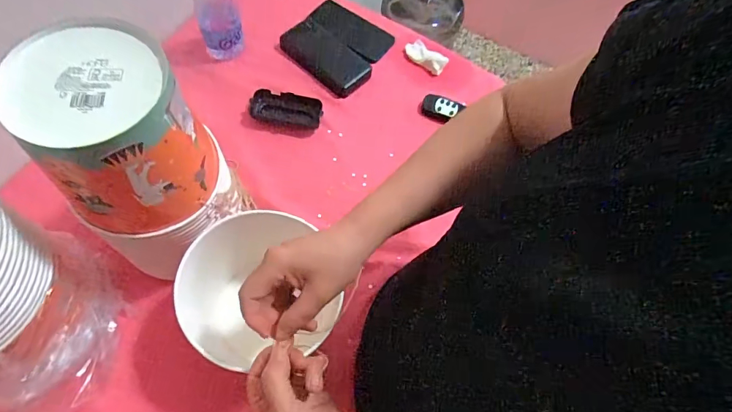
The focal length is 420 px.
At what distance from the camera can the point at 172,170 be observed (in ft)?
1.173

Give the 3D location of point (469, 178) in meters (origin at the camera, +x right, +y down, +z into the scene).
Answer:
(0.094, -0.025, 0.399)

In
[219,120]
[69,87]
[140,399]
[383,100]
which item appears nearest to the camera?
[69,87]

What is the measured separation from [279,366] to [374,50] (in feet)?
1.874

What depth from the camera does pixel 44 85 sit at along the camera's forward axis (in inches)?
12.28

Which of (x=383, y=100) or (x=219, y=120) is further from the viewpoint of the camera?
(x=383, y=100)

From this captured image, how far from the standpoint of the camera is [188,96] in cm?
61.5

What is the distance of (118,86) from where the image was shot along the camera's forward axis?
0.327 m

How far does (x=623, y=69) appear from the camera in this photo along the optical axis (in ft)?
1.003

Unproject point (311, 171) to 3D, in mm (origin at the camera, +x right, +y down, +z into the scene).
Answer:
(-84, -51, 620)

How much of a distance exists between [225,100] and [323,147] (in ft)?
0.574

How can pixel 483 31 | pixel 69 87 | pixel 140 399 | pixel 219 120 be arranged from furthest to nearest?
pixel 483 31, pixel 219 120, pixel 140 399, pixel 69 87

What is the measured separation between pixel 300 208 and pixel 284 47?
30.3 centimetres

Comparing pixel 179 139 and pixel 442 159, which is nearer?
pixel 179 139

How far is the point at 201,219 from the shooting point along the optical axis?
16.94 inches

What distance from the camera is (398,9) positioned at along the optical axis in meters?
1.402

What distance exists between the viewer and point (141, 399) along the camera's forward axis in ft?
1.476

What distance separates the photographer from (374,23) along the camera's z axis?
754 mm

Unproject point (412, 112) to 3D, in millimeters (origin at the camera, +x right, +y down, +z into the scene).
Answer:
(73, -152, 697)

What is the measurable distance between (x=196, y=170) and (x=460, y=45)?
162.5 centimetres

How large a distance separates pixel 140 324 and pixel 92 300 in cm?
6.5

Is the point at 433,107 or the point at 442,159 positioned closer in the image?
the point at 442,159
